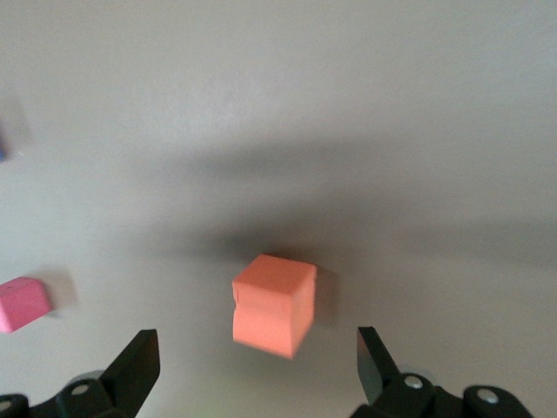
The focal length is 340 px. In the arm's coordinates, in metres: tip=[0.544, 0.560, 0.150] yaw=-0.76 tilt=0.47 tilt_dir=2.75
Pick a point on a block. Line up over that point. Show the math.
Block: at (23, 300)
Where the gripper would land: (340, 234)
Offset right in the picture ≈ -0.386 m
Offset up in the picture ≈ -0.120 m
Picture right, in the arm's axes = (cos(yaw), sin(yaw)) = (cos(-0.76), sin(-0.76)) = (0.725, -0.689)
Picture up, in the arm's axes = (-sin(yaw), cos(yaw)) = (0.689, 0.725)
Move = offset right × picture right + offset up × picture up = -0.386 × (0.725, -0.689) + (-0.120) × (0.689, 0.725) = (-0.363, 0.179) m
Goal = tip + move = (0.544, 0.560) + (-0.363, 0.179) = (0.181, 0.739) m
Length of the move = √((-0.363)² + 0.179²) = 0.405 m
Lined up already (within 0.02 m)? 0.405 ≥ 0.02, so no
